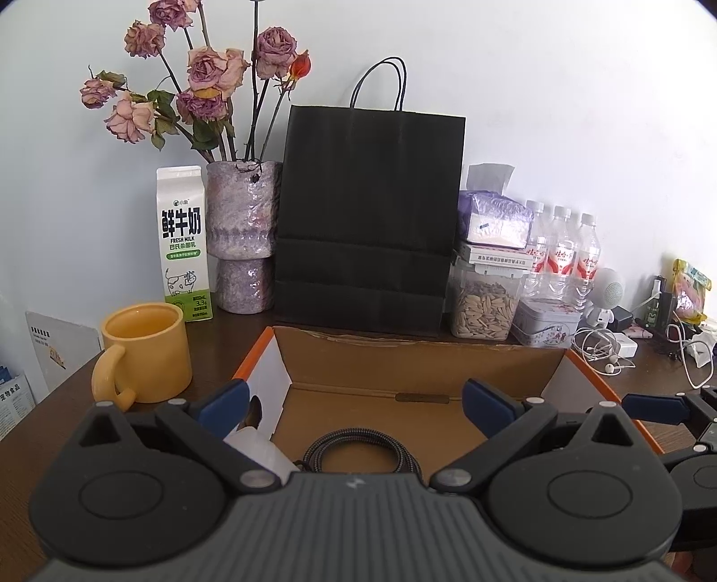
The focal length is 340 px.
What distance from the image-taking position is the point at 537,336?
463mm

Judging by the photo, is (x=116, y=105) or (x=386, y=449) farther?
(x=116, y=105)

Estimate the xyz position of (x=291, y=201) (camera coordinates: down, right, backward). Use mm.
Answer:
(-139, -92, -457)

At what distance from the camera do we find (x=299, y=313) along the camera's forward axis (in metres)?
0.509

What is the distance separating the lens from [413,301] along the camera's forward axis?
483 mm

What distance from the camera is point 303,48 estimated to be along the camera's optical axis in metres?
0.460

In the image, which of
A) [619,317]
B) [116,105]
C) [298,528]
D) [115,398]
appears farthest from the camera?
[619,317]

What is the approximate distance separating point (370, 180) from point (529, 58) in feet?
1.342

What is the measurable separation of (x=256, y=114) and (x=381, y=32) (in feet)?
0.924

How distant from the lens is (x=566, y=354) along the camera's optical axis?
316mm

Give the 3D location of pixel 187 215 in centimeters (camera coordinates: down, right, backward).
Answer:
(-11.8, -23.6, -41.8)

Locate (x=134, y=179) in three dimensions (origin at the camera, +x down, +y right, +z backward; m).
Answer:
(-0.250, -0.462, -0.554)

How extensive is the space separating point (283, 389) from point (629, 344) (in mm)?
569

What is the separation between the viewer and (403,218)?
1.477 ft

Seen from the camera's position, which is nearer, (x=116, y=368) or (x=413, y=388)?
(x=116, y=368)

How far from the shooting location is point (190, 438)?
0.072 m

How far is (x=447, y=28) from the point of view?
1.414ft

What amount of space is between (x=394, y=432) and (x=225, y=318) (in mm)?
330

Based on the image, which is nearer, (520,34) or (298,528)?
(298,528)

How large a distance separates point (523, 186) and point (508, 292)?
0.210 metres

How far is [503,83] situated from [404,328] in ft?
1.533

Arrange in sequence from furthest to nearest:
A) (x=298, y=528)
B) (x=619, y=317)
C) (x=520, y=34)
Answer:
(x=619, y=317), (x=520, y=34), (x=298, y=528)

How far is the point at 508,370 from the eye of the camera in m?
0.329
